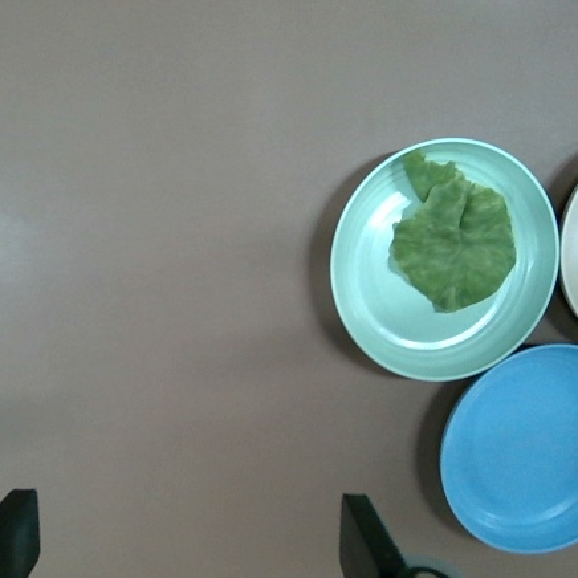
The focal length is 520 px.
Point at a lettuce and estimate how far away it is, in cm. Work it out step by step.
Pixel: (454, 240)
Edge pixels: (444, 312), (464, 174)
Size in the image = √((464 - 444)² + (312 - 174)²) = 139 px
True size ≈ 11.4 cm
Depth = focal length × true size / size in the image = 520 × 11.4 / 139 = 42.6 cm
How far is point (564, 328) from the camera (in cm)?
46.6
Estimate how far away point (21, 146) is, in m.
0.399
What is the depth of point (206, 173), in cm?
41.7
